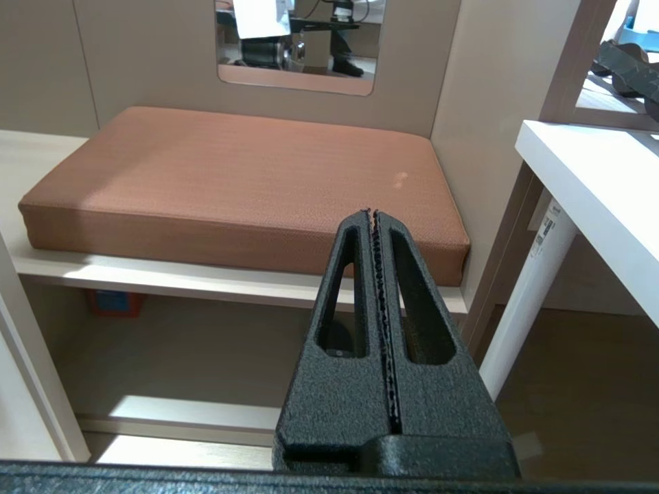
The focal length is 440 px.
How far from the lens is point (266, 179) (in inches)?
29.64

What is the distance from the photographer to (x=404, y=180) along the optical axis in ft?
2.642

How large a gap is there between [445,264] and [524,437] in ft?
1.808

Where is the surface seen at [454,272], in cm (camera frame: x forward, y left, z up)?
(68.7, -19.3, -4.0)

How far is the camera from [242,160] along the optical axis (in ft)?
2.639

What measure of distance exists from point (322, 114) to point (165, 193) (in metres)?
0.451

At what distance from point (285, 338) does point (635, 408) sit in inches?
33.67

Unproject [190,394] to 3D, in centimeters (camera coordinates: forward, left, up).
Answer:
(91.3, 28.9, -30.5)

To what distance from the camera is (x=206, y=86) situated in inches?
38.30

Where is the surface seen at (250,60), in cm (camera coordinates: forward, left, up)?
(94.6, 16.9, 40.0)

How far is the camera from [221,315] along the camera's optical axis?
3.502 feet

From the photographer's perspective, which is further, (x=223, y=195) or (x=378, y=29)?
(x=378, y=29)

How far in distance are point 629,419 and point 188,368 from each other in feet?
3.346

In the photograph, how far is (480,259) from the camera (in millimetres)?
627

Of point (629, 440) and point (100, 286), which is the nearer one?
point (100, 286)

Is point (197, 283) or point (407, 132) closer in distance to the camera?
point (197, 283)

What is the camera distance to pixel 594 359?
1.158 metres

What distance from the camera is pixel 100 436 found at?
0.887 meters

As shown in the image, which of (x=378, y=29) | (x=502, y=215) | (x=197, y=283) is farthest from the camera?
(x=378, y=29)

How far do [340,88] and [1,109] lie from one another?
0.787 meters

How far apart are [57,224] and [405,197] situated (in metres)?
0.546

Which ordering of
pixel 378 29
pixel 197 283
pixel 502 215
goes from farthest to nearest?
pixel 378 29 → pixel 197 283 → pixel 502 215

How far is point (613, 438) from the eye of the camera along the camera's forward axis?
3.244 feet
